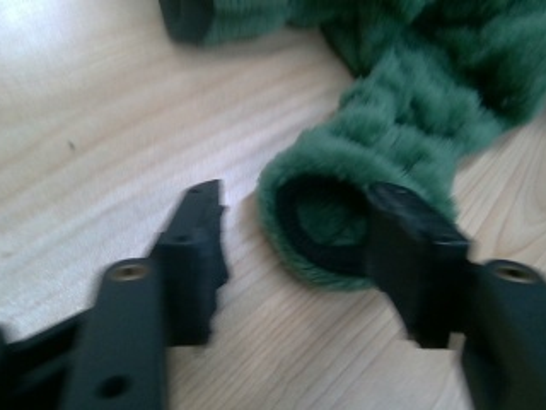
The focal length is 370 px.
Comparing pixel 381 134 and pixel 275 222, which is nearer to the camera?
pixel 275 222

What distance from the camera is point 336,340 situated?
11.6 centimetres

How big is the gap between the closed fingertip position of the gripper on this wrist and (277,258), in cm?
1.5

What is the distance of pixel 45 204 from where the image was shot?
0.10 m

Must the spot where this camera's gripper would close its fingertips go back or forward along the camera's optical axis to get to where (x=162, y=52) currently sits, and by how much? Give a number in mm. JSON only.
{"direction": "forward", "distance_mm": 29}

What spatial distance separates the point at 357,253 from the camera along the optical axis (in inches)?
4.17

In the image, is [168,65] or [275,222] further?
[168,65]

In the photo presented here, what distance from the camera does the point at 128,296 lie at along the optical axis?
6.2cm

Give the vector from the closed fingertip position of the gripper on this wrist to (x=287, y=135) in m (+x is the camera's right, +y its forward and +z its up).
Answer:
(0.000, 0.034, 0.029)

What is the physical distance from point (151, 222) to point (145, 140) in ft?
0.10

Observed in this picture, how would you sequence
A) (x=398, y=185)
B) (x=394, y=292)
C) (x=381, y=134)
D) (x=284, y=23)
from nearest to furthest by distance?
(x=394, y=292), (x=398, y=185), (x=381, y=134), (x=284, y=23)

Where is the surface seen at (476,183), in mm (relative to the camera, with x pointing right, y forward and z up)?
(94, 174, 10)

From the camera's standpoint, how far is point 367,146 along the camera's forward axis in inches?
5.18

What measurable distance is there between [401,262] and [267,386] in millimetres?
52

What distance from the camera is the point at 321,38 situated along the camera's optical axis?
0.18 m

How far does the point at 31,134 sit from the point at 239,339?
0.09 m

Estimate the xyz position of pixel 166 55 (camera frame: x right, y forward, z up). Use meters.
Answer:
(-0.041, 0.141, 0.057)

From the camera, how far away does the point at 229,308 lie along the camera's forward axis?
108mm

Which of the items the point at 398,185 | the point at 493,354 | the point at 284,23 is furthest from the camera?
the point at 284,23

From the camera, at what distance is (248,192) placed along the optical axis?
125 mm

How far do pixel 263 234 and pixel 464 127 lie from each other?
111 millimetres

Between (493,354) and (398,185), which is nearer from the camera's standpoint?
(493,354)

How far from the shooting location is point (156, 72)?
136mm

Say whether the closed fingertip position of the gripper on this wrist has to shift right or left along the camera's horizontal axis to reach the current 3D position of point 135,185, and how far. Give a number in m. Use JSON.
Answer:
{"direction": "left", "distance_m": 0.049}

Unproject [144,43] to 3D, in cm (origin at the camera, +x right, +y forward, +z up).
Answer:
(-4.9, 14.0, 6.2)

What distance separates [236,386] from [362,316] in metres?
0.05

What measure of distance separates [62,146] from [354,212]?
0.302ft
